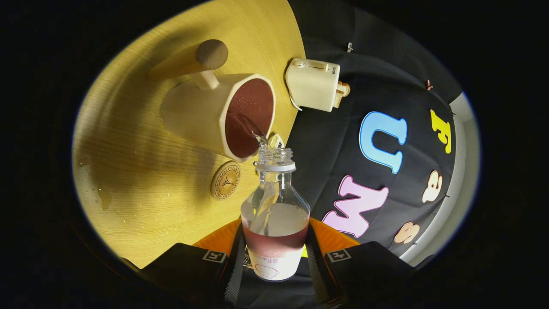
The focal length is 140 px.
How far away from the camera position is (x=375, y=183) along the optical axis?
56.4cm

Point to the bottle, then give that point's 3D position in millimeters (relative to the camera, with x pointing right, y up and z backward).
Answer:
(274, 214), at (-3, -47, -98)

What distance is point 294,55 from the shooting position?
428 mm

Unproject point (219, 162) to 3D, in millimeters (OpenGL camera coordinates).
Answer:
(-116, -6, -260)

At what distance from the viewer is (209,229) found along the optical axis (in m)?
0.248

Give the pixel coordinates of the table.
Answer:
(141, 184)

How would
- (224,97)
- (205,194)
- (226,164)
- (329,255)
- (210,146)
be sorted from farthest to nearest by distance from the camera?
(226,164) > (205,194) > (210,146) > (224,97) > (329,255)

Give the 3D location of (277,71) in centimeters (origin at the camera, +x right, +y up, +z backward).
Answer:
(-0.5, 31.3, -35.0)

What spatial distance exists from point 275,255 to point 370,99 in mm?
834

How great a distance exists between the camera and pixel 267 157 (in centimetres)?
10.5

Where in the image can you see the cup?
(223,113)

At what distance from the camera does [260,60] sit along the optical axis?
0.864 feet

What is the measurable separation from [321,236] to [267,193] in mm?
61

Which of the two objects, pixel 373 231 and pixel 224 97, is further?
pixel 373 231

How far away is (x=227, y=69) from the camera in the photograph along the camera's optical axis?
0.653ft

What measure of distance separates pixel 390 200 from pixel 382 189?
111 millimetres

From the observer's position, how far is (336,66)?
0.307 m

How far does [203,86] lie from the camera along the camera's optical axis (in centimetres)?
9.6

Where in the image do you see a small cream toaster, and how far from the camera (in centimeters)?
[312, 84], 33.5 centimeters

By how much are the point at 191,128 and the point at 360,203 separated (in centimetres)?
72.9

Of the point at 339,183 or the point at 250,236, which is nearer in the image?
the point at 250,236
